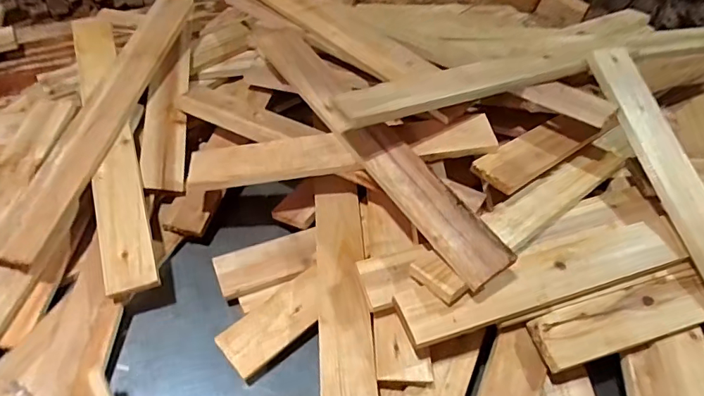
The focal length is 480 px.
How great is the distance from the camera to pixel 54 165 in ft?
2.047

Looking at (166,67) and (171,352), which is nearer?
(171,352)

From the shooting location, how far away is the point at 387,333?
0.537 meters

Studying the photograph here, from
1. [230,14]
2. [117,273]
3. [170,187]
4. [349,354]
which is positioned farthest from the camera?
[230,14]

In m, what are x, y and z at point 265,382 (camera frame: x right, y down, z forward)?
(-0.101, 0.216, 0.563)

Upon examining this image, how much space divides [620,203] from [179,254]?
599mm

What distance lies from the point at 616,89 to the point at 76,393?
0.757m

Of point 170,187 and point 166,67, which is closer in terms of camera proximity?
point 170,187

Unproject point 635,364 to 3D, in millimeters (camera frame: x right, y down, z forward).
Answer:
(315, 185, 534)

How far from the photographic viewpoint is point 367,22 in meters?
0.741

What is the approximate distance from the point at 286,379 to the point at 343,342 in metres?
0.095

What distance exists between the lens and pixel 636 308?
0.549 metres

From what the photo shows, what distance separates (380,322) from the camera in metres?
0.547

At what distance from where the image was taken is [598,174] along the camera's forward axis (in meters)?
0.649

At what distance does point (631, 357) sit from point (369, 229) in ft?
1.097

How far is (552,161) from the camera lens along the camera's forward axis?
0.623 metres

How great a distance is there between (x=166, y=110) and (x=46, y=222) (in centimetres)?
23.8

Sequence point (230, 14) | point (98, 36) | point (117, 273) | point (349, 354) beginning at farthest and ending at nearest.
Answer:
1. point (230, 14)
2. point (98, 36)
3. point (117, 273)
4. point (349, 354)

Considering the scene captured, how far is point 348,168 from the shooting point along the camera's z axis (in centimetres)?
61.9

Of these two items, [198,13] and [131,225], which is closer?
[131,225]

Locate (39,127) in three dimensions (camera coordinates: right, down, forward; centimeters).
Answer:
(-44.2, -10.0, 68.0)

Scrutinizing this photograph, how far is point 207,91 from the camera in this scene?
0.756m

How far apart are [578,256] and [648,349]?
12.4cm
